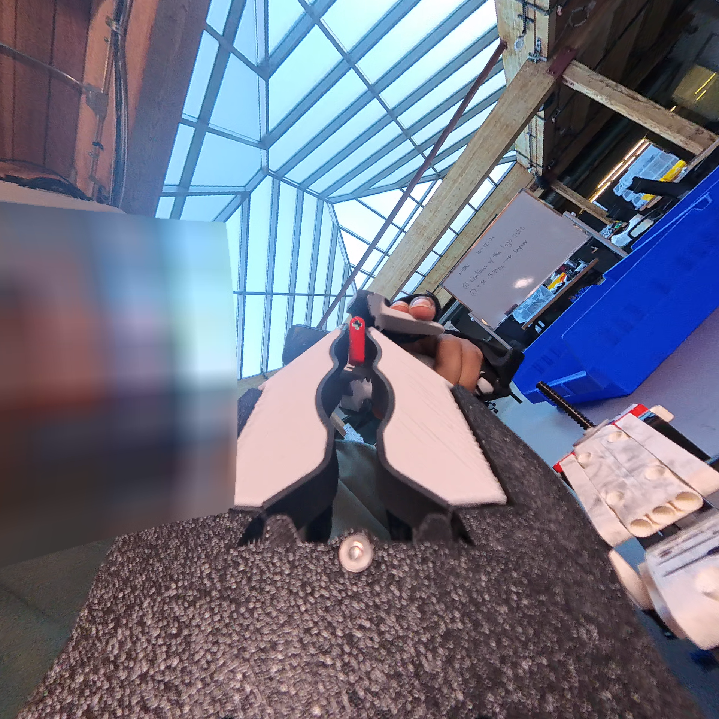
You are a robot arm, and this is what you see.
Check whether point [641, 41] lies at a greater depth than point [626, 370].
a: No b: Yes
b
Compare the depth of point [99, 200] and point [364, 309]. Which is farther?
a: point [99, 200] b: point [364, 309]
a
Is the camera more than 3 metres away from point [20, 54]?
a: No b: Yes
a
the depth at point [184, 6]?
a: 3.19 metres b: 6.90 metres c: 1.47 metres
c
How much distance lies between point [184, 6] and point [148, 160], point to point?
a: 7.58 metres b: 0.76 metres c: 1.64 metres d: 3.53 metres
b
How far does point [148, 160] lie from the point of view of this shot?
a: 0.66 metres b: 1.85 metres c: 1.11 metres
b
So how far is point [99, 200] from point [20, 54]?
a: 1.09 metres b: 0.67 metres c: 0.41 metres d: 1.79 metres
b
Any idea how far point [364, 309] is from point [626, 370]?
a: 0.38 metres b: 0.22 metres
a
